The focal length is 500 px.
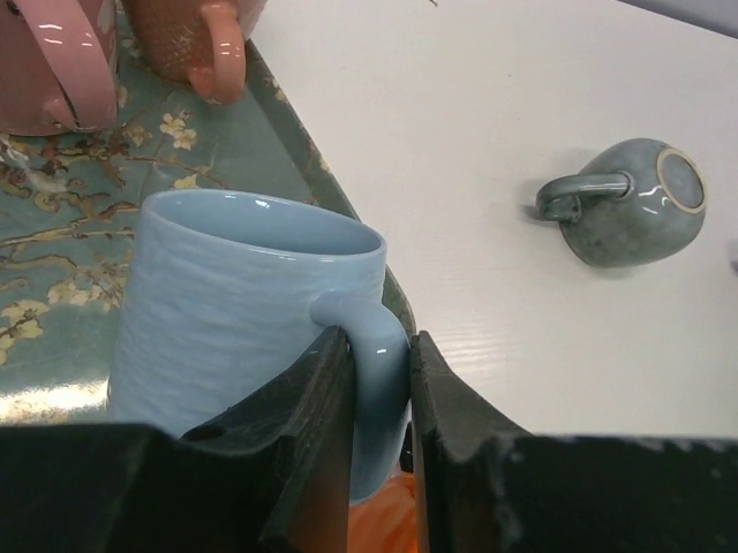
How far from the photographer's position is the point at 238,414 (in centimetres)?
8.1

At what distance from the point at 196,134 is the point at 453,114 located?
199 millimetres

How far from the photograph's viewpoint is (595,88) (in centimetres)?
48.2

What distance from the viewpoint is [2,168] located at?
0.844 feet

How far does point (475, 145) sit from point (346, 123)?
0.358 ft

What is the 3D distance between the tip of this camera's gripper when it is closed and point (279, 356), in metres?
0.03

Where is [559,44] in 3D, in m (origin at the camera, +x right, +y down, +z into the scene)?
(0.187, -0.228, 0.480)

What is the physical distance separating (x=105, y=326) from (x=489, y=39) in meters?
0.38

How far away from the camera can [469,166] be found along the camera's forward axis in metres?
0.39

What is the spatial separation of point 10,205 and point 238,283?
18.2 cm

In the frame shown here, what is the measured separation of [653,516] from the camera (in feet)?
0.10

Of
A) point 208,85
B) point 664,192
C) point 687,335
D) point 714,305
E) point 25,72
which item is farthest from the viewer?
point 714,305

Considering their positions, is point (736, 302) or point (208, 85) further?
point (736, 302)

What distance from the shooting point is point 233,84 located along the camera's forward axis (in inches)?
9.49

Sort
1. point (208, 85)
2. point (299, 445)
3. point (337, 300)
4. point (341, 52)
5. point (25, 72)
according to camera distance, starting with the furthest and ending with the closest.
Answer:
point (341, 52)
point (208, 85)
point (25, 72)
point (337, 300)
point (299, 445)

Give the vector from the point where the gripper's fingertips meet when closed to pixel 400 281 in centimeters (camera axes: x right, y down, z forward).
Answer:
(1.7, -1.5, 18.3)

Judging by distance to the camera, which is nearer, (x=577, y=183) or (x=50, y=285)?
(x=50, y=285)

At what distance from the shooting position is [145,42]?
0.902ft

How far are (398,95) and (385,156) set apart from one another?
0.187 ft

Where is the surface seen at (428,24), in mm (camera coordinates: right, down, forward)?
(50, -210, 415)

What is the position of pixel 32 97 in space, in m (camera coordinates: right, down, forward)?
(-0.150, -0.080, 0.232)

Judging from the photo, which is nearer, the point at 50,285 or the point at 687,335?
the point at 50,285

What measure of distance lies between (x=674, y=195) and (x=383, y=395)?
335 mm

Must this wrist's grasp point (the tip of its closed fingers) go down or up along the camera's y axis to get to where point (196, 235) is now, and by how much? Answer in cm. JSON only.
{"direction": "up", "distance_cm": 2.9}

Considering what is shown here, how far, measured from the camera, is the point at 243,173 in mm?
307

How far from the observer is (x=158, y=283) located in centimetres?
14.8

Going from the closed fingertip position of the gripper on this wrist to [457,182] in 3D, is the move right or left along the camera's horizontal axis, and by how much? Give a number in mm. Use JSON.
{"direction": "right", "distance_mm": 63}
